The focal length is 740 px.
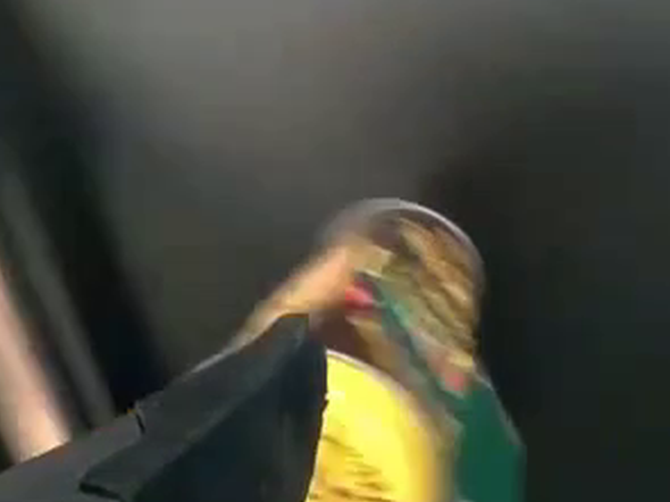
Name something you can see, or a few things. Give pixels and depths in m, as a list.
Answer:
- yellow-lidded round jar (382, 423): 0.123 m
- green-lidded jar (489, 469): 0.182 m

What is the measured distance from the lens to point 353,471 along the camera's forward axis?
124 millimetres

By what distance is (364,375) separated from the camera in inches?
4.95

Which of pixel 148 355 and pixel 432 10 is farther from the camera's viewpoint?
pixel 148 355

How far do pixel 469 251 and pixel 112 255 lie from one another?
117 millimetres

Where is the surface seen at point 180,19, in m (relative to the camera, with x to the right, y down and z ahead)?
(-0.043, -0.067, 0.224)

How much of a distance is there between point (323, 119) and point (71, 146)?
8.2 cm

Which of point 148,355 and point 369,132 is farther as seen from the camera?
point 148,355

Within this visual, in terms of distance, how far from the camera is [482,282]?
0.742 ft

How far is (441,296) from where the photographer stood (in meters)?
0.191

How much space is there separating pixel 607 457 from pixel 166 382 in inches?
6.02

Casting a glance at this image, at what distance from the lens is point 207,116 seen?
23.3 centimetres

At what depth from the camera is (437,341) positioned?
0.168m

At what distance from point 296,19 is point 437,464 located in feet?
0.451

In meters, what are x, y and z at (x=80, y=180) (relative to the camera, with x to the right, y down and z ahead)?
(-0.078, -0.022, 0.253)

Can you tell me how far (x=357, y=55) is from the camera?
0.698ft

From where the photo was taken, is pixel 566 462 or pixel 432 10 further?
pixel 566 462

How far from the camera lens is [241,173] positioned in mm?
237
